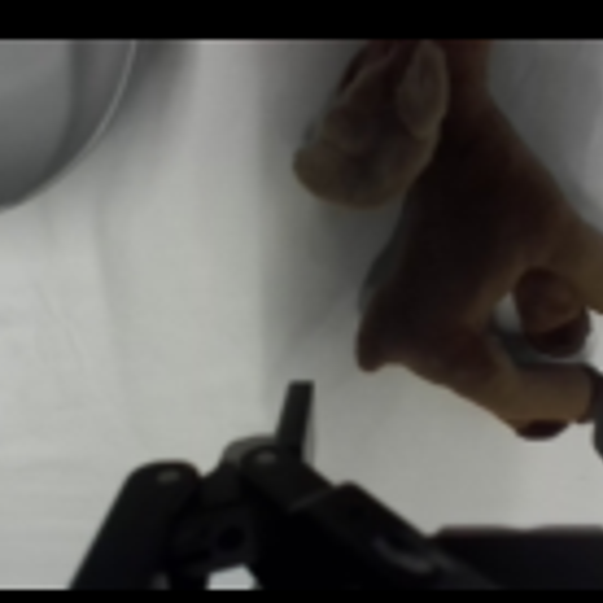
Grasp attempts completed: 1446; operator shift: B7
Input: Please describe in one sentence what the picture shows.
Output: A black gripper is visible at the bottom of a somewhat blurry view of a pale surface, with a hand reaching in on the right and part of a curved grey object in the upper left.
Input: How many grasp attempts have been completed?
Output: 1446 grasp attempts
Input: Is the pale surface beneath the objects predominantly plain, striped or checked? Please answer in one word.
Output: Plain
Input: Say how far the spot at column 460, row 229 is from the spot at pixel column 50, row 120. Answer in centimetres.
Output: 17.7 cm.
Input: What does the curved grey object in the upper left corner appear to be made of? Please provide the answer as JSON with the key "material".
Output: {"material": "metal"}
